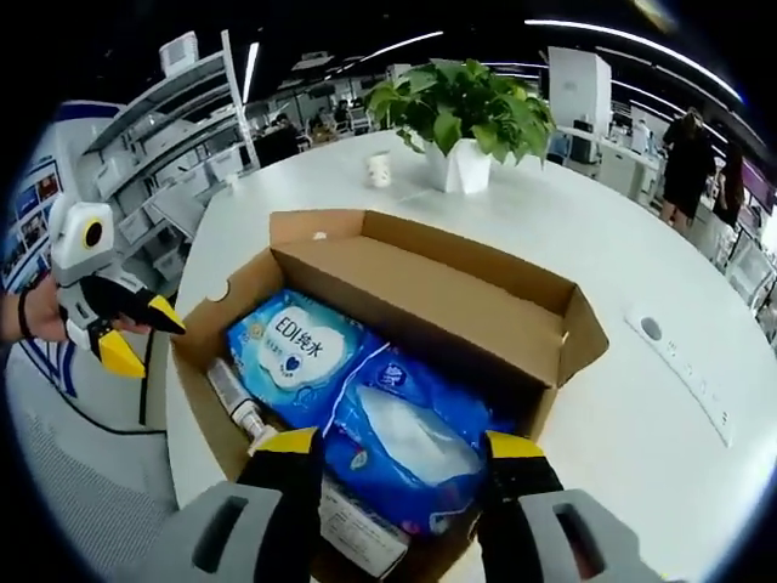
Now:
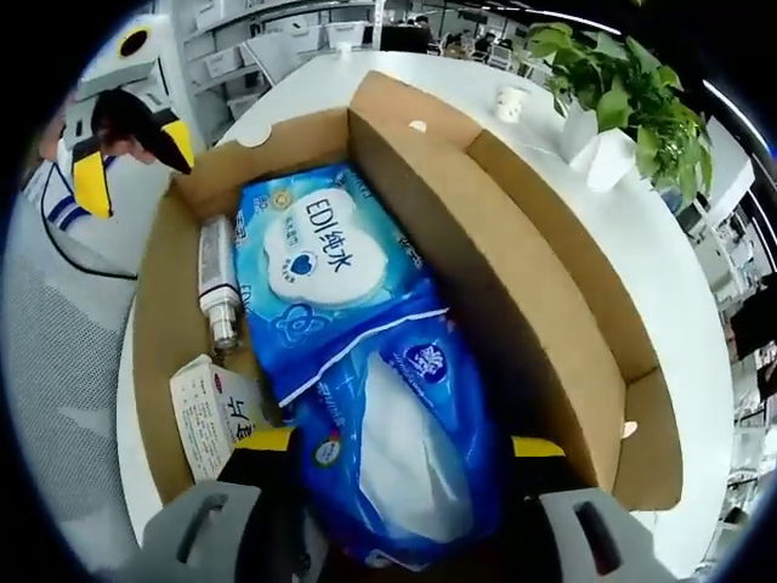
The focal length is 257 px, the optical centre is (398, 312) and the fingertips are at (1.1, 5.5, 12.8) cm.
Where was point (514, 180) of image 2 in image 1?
[403, 236]
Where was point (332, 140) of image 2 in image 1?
[269, 274]
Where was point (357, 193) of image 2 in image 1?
[304, 304]
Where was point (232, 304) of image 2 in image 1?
[256, 410]
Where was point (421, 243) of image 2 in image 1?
[357, 314]
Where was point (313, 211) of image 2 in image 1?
[282, 328]
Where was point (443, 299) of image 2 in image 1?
[384, 338]
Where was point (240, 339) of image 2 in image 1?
[273, 427]
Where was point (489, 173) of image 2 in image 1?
[382, 240]
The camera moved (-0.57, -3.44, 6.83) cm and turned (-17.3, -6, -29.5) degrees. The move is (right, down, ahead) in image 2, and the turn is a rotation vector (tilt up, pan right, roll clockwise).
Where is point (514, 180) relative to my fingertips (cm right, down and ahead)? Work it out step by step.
Same point in image 1: (403, 236)
Lens distortion: too large to triangulate
Depth: about 20.2 cm
Right of the camera: about 10.9 cm
Down from the camera: about -12.5 cm
Offset = (right, down, depth) - fingertips = (10.9, -12.5, 20.2) - (1.1, 5.5, 12.8) = (9.8, -18.0, 7.4) cm
Between the fingers? no
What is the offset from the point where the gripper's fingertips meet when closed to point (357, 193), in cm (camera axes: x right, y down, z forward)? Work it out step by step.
Same point in image 1: (304, 304)
Lens distortion: small
With the camera's turn undone = (304, 304) rotated by (17.3, 6, 29.5) degrees = (363, 186)
Shift in y = 186 - 193 = -7 px, too small to triangulate
Depth: about 17.1 cm
Right of the camera: about -3.0 cm
Down from the camera: about -8.6 cm
Offset = (right, down, depth) - fingertips = (-3.0, -8.6, 17.1) - (1.1, 5.5, 12.8) = (-4.1, -14.1, 4.3) cm
Between the fingers? no
